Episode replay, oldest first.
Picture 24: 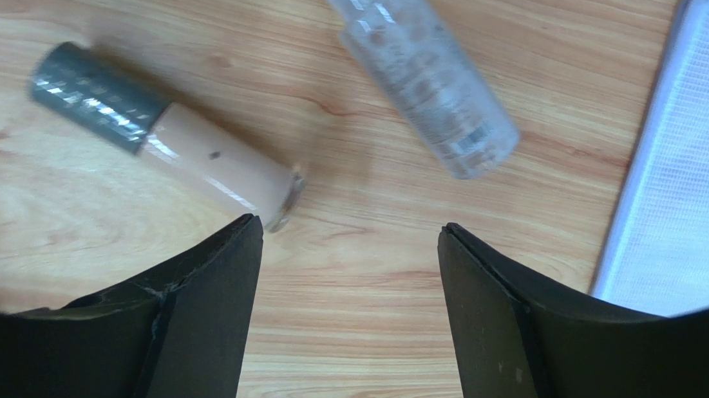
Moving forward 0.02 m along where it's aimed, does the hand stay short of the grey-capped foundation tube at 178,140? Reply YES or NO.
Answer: YES
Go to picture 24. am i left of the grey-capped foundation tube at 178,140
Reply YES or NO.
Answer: NO
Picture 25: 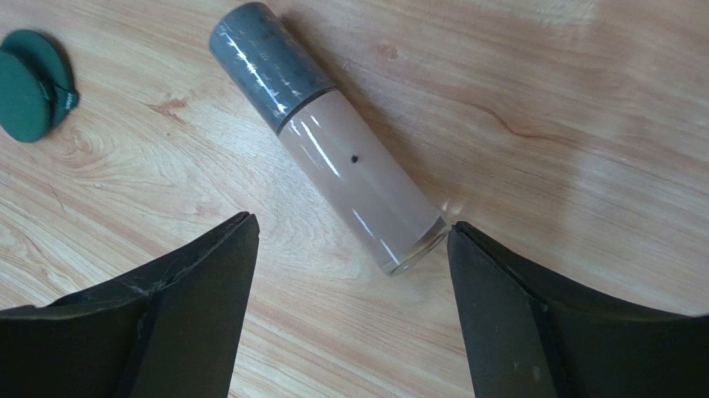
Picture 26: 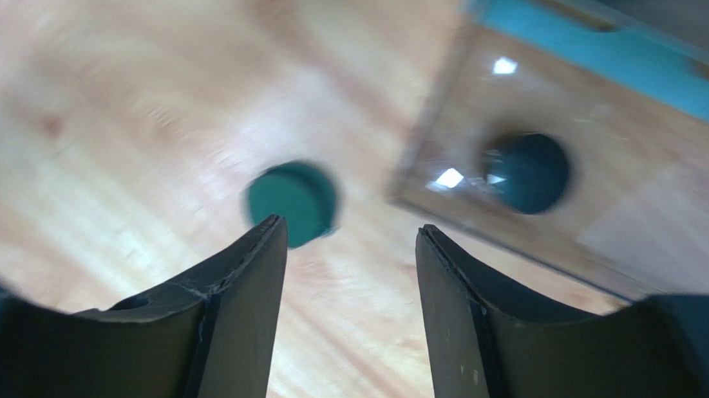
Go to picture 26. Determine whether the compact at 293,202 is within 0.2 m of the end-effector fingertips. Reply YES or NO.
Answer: YES
